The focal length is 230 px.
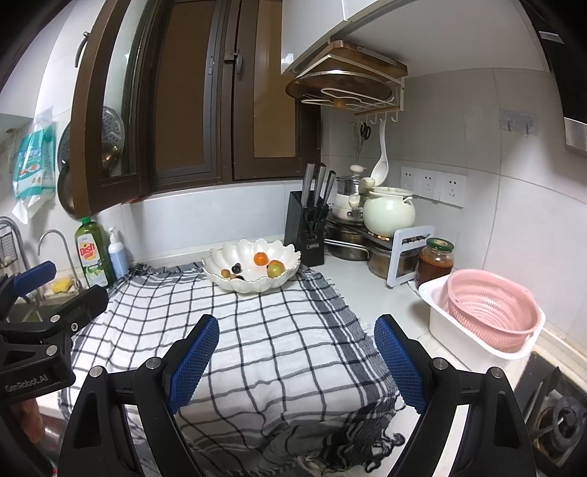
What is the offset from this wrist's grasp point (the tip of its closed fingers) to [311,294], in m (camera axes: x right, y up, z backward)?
(0.035, -0.072, -0.445)

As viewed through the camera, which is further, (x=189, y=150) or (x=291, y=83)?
(x=189, y=150)

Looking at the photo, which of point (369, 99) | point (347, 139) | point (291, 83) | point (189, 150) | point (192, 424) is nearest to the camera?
point (192, 424)

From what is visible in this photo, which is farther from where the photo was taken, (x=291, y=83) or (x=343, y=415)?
(x=291, y=83)

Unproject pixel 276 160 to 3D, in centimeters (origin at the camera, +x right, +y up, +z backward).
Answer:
(-8.1, 34.9, -81.1)

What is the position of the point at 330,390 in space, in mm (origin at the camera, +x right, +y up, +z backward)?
(52, -217, -305)

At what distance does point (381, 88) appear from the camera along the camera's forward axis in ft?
1.543

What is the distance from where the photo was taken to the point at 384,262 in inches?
24.75

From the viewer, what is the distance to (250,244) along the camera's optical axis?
2.477 feet

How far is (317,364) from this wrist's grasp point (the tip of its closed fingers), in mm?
284

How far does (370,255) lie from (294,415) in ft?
1.733

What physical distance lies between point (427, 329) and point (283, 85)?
0.953 meters

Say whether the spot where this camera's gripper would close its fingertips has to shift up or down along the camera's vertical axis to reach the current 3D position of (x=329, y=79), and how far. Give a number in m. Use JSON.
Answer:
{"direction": "up", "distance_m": 0.473}

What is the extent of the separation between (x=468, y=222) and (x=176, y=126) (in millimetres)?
1038

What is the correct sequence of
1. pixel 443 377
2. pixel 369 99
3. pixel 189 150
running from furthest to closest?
pixel 189 150 → pixel 369 99 → pixel 443 377

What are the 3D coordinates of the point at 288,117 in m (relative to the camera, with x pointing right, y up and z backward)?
(-0.036, 0.536, -0.782)

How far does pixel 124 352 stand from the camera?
1.100 ft

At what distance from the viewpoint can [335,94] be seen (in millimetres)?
510

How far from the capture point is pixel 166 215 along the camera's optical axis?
65.9 cm

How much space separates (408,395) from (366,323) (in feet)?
1.382

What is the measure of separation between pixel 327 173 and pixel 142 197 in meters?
0.692

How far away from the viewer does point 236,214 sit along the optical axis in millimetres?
763

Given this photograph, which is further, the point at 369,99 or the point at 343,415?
the point at 369,99

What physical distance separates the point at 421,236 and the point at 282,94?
72.8 cm

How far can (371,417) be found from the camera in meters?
0.243

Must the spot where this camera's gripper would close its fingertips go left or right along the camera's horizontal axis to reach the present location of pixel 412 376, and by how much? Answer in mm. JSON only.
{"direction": "right", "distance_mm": 44}

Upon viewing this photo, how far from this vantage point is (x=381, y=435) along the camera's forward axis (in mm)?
219
